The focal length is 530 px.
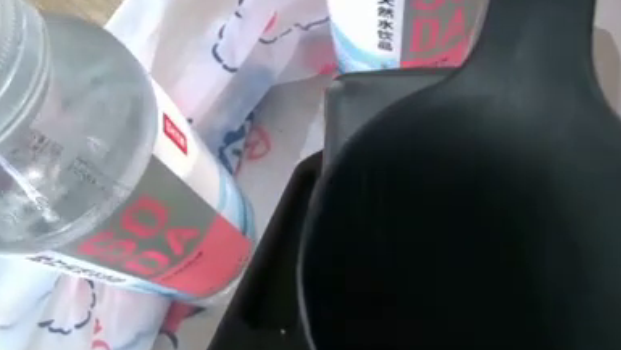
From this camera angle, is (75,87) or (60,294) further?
(60,294)

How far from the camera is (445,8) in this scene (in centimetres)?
15.9

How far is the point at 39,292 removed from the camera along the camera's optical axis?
0.211 metres

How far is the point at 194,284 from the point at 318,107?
128 millimetres

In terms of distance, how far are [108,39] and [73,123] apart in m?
0.027

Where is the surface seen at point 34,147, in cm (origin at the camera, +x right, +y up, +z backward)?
(-5.2, 0.5, -10.6)

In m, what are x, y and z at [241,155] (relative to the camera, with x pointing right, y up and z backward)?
(-0.035, 0.010, -0.284)

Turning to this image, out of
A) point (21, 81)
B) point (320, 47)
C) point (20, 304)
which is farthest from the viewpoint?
point (320, 47)

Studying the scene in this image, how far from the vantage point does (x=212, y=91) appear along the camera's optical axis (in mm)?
255

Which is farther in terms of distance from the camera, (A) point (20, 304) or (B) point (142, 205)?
(A) point (20, 304)

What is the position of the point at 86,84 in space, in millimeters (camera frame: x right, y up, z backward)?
(-45, 18, -113)

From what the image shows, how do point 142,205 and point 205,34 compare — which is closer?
point 142,205

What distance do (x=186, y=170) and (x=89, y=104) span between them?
3.6cm

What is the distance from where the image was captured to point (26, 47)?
9.9 centimetres

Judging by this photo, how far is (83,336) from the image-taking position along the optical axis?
23.3cm

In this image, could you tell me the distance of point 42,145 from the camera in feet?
0.352

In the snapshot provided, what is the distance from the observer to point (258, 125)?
11.28 inches

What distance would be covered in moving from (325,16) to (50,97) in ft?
0.625

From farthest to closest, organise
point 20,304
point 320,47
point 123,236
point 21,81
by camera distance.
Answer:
point 320,47
point 20,304
point 123,236
point 21,81

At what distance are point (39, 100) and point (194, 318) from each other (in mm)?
182

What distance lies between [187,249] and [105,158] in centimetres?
5.5

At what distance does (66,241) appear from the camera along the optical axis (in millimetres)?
121

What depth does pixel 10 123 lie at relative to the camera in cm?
10.0
